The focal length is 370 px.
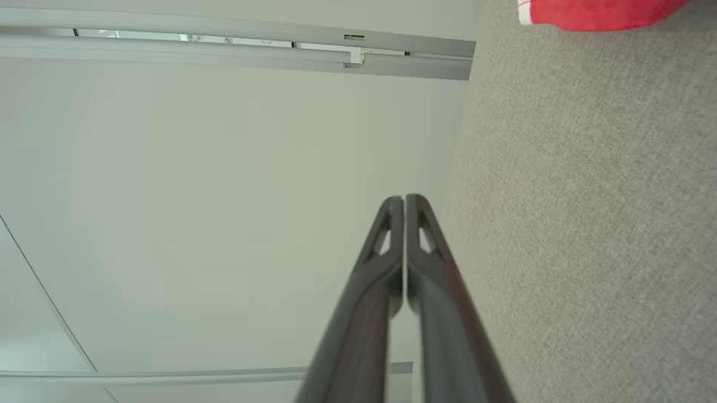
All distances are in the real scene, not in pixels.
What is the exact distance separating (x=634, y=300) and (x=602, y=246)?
0.095 ft

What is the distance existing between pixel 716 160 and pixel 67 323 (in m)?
1.380

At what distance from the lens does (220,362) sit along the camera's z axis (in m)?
1.211

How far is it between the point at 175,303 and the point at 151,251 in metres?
0.193

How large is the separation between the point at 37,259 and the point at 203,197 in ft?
1.539

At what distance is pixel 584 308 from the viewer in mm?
185

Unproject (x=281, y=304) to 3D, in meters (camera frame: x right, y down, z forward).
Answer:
(-0.208, 0.281, 1.055)

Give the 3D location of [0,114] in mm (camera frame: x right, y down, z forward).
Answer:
(-675, -165, 718)

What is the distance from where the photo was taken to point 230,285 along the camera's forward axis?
3.308 feet

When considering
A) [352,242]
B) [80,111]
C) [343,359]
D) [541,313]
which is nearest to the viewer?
[343,359]

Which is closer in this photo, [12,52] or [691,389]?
[691,389]

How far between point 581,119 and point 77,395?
163.9 centimetres

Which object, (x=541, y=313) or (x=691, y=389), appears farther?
(x=541, y=313)

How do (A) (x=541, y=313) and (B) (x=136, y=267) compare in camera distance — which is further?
(B) (x=136, y=267)

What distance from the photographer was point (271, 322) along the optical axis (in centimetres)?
109.8

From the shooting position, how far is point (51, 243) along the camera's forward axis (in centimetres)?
91.2

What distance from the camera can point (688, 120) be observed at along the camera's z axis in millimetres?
127

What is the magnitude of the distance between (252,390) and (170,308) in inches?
17.69

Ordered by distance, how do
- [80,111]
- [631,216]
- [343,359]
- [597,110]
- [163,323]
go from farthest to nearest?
[163,323] → [80,111] → [597,110] → [631,216] → [343,359]

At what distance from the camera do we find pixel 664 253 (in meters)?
0.139

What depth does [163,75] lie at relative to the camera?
679 mm

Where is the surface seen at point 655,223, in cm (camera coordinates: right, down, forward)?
(12.3, 1.0, 14.3)

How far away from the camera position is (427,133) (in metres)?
0.751
